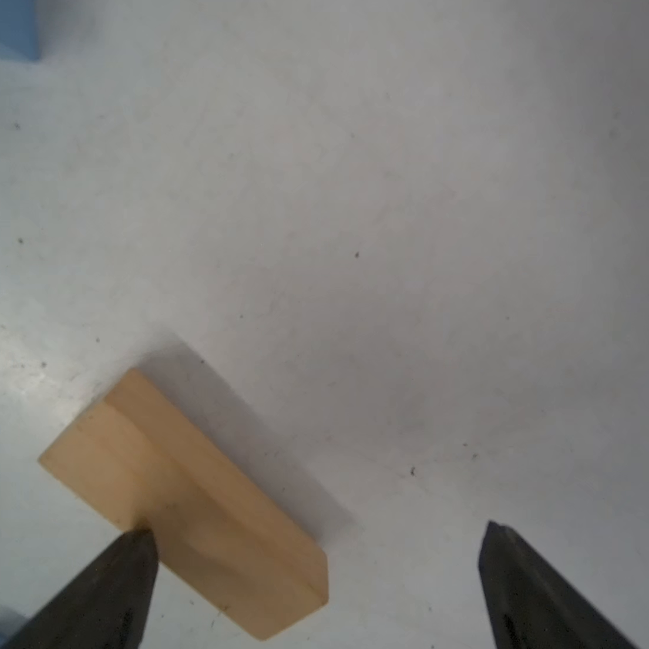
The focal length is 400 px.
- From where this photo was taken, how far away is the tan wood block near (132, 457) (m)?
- 0.088 metres.
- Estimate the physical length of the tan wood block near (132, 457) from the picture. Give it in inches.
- 2.9 inches.
